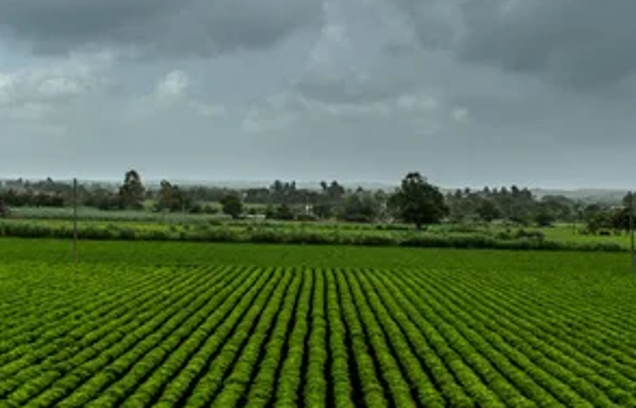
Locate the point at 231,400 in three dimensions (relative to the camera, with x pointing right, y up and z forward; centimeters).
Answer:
(-172, -403, 1802)

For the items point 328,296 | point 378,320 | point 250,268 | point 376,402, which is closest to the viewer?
point 376,402

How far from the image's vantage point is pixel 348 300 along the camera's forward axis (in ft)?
126

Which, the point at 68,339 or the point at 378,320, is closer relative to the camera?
the point at 68,339

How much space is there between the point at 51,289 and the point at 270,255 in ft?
108

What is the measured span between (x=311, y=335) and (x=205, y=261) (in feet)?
129

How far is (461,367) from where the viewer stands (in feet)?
70.7

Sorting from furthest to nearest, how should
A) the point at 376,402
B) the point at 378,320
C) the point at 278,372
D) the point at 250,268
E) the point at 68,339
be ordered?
the point at 250,268 > the point at 378,320 > the point at 68,339 > the point at 278,372 > the point at 376,402

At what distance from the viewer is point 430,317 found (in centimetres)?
3222

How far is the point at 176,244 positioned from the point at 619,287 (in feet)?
151

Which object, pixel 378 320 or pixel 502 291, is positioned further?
pixel 502 291

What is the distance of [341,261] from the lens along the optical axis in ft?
222

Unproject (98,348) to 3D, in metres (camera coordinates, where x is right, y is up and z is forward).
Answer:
(-6.02, -4.00, 24.89)

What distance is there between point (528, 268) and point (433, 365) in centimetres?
4257

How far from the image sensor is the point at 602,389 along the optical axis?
1952 cm

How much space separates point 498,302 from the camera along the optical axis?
38.3 metres

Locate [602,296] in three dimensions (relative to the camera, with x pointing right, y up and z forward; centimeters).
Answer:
(1468, -483, 4228)

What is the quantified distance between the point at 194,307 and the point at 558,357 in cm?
1632

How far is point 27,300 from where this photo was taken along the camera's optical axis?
1436 inches

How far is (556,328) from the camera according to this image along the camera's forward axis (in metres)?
29.9

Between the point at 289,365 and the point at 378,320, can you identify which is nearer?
the point at 289,365

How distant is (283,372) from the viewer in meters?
21.5

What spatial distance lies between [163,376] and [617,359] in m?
12.6
